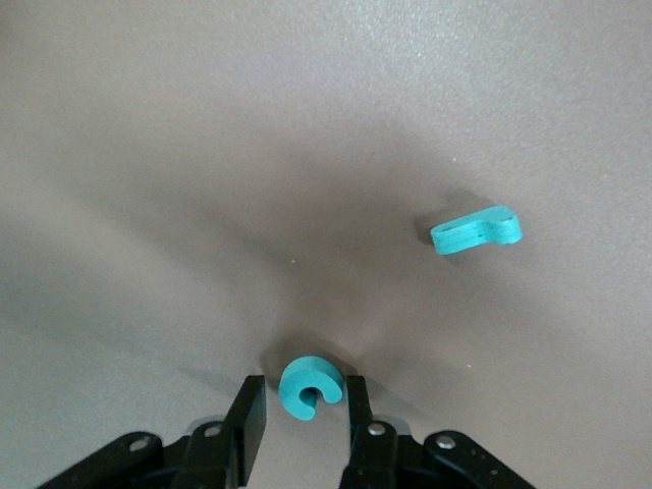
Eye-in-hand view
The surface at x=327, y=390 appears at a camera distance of 14.9 cm.
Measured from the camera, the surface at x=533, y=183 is 12.7 cm away.
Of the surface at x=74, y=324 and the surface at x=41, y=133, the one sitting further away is the surface at x=74, y=324.
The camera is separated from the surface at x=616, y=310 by 13.9 cm.
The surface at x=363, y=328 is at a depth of 14.8 cm.
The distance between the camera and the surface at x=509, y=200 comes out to 12.9 cm.
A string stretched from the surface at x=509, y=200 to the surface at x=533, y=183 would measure 0.9 cm.
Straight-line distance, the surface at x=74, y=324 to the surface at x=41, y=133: 7.3 cm.
